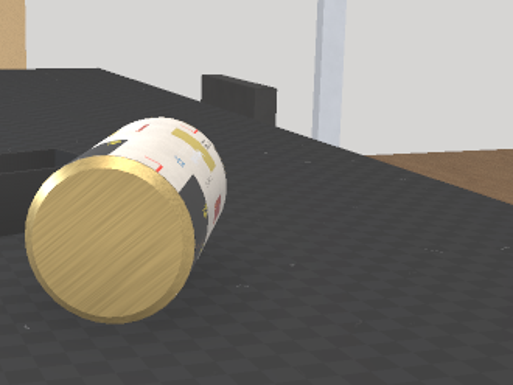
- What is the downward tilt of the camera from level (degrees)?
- Around 12°.
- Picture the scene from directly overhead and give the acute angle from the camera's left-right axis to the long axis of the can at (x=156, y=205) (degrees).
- Around 86°.
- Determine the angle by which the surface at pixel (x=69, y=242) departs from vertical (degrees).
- Around 0°.
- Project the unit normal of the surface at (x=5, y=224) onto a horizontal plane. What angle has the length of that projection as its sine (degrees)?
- Around 90°.
